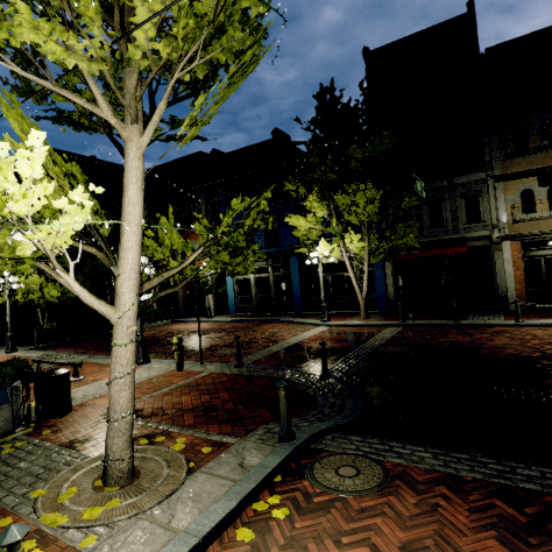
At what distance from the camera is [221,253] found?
220 inches

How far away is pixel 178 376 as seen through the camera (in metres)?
9.89

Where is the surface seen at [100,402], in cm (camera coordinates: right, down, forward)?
(-394, 280, 810)

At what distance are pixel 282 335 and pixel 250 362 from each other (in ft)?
15.5

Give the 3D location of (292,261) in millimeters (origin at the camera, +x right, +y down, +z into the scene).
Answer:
(912, -934, 23114)

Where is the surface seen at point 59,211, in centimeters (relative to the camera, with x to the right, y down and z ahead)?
(-338, -101, 552)

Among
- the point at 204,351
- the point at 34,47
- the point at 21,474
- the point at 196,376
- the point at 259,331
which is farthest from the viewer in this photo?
the point at 259,331

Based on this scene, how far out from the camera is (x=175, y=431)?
6.21 meters

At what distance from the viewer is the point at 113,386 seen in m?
4.53

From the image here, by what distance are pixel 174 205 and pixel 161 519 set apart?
1037 inches

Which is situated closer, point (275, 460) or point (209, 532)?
point (209, 532)

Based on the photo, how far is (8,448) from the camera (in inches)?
227

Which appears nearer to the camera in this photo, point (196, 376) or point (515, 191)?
point (196, 376)

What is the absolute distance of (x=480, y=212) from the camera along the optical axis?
61.5 ft

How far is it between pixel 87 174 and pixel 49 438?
93.8ft

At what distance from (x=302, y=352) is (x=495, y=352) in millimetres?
5401

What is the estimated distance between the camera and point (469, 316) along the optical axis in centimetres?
1672

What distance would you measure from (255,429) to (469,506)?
311cm

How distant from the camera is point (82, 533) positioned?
12.3 feet

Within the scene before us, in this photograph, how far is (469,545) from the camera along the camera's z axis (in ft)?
11.9

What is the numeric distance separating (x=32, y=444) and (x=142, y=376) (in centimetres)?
407

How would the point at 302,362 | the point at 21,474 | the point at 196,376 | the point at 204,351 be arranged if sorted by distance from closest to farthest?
the point at 21,474
the point at 196,376
the point at 302,362
the point at 204,351

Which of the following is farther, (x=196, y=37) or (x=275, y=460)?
(x=275, y=460)
